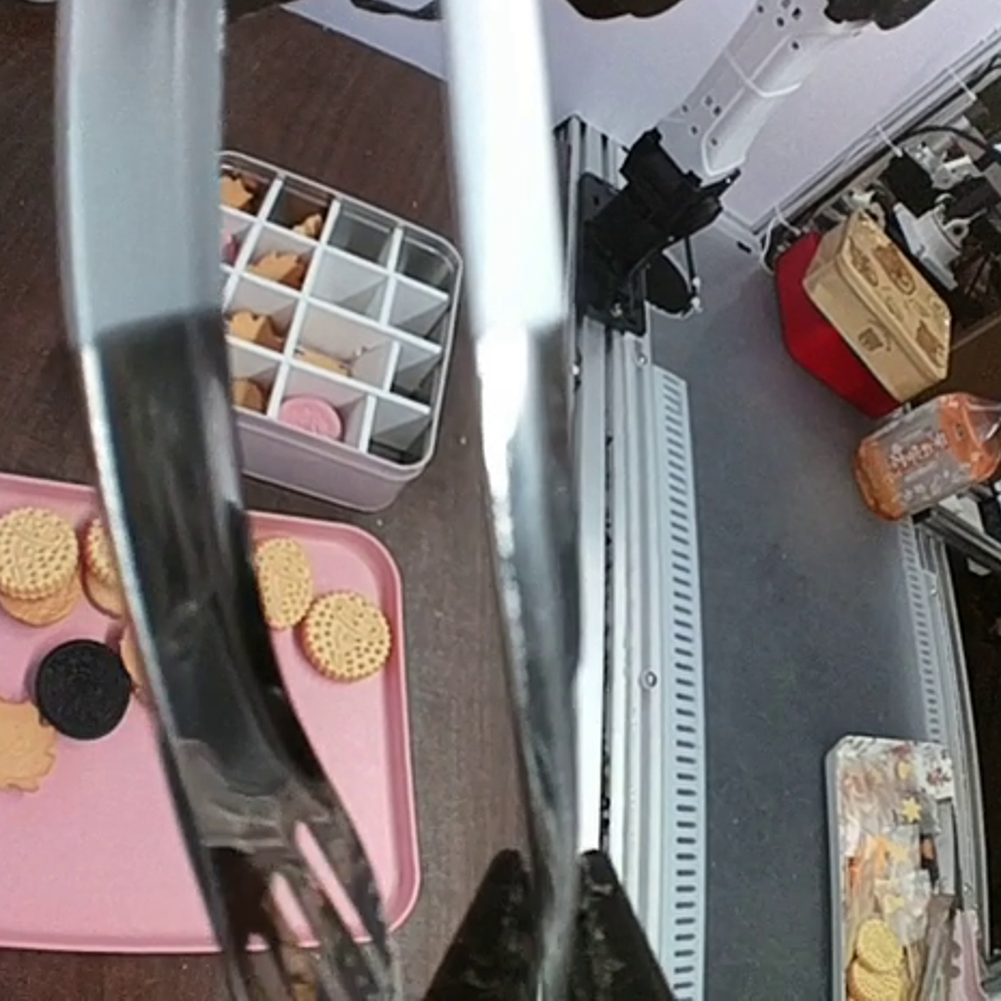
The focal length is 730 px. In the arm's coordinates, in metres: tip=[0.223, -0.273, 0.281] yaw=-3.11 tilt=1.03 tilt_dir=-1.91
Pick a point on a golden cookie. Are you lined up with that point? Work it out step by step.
Golden cookie: pixel (347, 640)
Spot straight below the gripper: (253, 854)
Offset right in the image ≈ 0.036 m
Offset up in the image ≈ 0.114 m
Image right, in the arm's axes = (cos(yaw), sin(yaw)) = (cos(-3.11), sin(-3.11)) = (-1.000, -0.032)
Image up, in the arm's axes = (-sin(yaw), cos(yaw)) = (0.032, -1.000)
Move = offset right · image right + offset up · image up = 0.036 · (-1.000, -0.032) + 0.114 · (0.032, -1.000) = (-0.032, -0.115) m
Goal = tip + move = (0.223, -0.273) + (-0.032, -0.115) = (0.191, -0.388) m
Distance to move = √((-0.032)² + (-0.115)²) = 0.119 m
Lined up (within 0.02 m)? 0.119 ≥ 0.02, so no
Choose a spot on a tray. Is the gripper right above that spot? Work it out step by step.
Tray: pixel (76, 866)
Spot straight below the gripper: (253, 854)
Offset right in the image ≈ -0.084 m
Offset up in the image ≈ -0.020 m
Image right, in the arm's axes = (cos(yaw), sin(yaw)) = (cos(-3.11), sin(-3.11)) = (-1.000, -0.032)
Image up, in the arm's axes = (-sin(yaw), cos(yaw)) = (0.032, -1.000)
Move = offset right · image right + offset up · image up = -0.084 · (-1.000, -0.032) + (-0.020) · (0.032, -1.000) = (0.083, 0.023) m
Goal = tip + move = (0.223, -0.273) + (0.083, 0.023) = (0.306, -0.250) m
Distance to move = √(0.083² + 0.023²) = 0.086 m
Lined up (within 0.02 m)? 0.086 ≥ 0.02, so no
